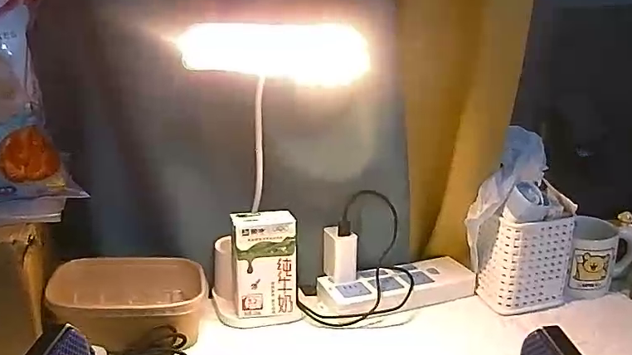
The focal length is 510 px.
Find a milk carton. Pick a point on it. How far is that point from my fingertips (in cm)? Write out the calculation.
Where the fingertips would meet: pixel (305, 319), depth ≈ 13.1 cm
Milk carton: pixel (264, 267), depth ≈ 51.7 cm
Ahead = object depth - fingertip depth = 51.7 - 13.1 = 38.6 cm
Right of the fingertips ≈ -4.2 cm
Down from the fingertips ≈ 4.8 cm
Straight-line distance = sqrt(ahead^2 + right^2 + down^2) = sqrt(38.6^2 + (-4.2)^2 + 4.8^2) = 39.1 cm
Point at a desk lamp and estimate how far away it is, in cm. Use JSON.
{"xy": [273, 55], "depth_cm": 42.6}
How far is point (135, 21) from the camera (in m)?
0.472
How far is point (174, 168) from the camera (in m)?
0.533
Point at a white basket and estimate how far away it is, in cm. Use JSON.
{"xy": [526, 259], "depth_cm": 52.3}
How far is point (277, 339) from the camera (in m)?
0.509
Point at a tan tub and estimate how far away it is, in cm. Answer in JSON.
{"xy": [128, 296], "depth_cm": 46.6}
